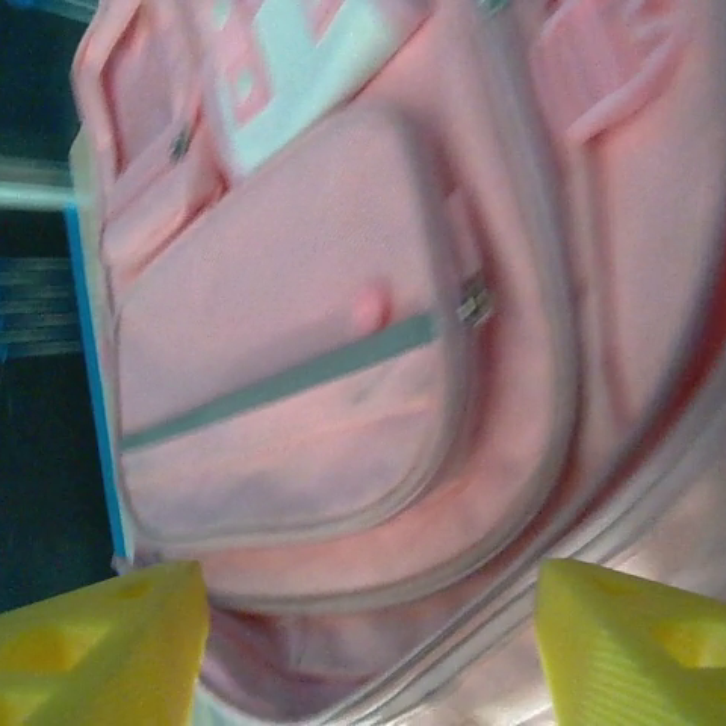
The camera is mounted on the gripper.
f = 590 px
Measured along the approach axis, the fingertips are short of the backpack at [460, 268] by 0.099 m.
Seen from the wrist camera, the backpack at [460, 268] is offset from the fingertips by 0.027 m right.
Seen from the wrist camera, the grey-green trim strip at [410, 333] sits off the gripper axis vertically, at 0.003 m up.
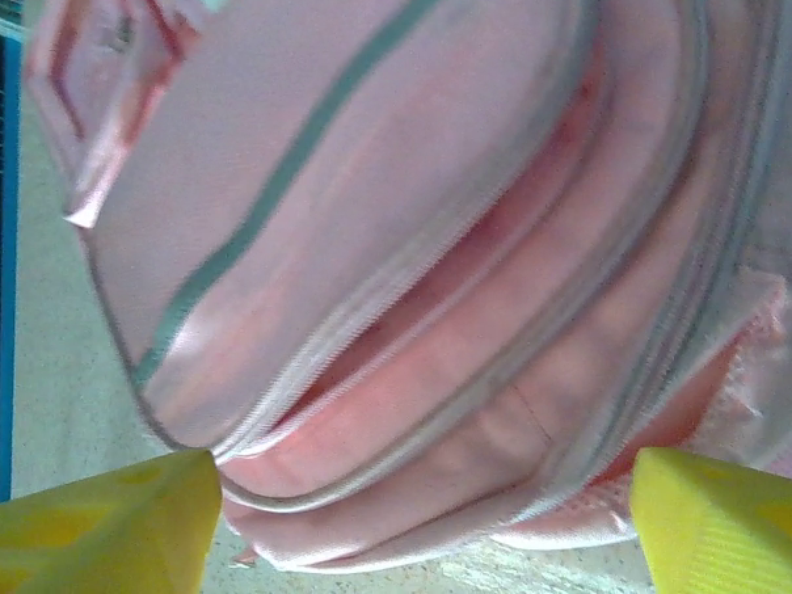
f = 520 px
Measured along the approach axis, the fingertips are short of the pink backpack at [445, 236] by 0.066 m.
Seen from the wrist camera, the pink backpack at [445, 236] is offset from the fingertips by 0.006 m right.
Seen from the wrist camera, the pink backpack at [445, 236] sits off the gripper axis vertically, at 0.021 m up.
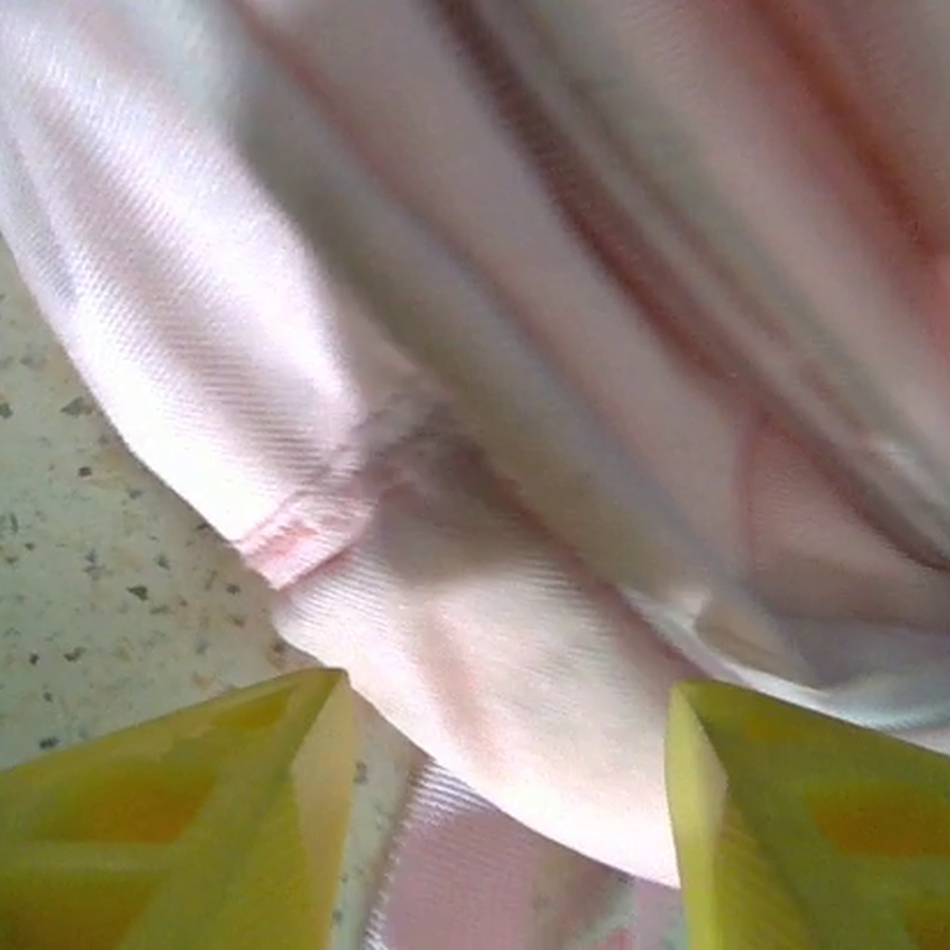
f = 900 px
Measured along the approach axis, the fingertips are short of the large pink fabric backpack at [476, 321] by 0.018 m.
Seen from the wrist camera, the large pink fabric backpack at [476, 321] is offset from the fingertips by 0.004 m left.
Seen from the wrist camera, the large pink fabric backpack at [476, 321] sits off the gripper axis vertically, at 0.038 m up.
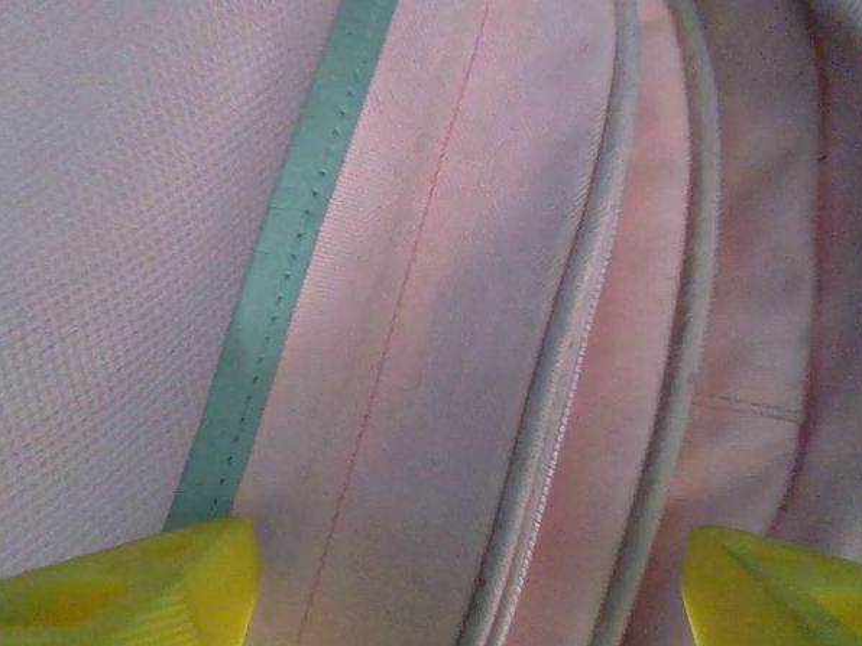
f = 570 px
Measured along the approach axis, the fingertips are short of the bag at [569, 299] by 0.025 m.
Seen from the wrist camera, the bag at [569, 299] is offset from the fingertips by 0.017 m right.
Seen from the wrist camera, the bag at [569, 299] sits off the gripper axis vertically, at 0.035 m up.
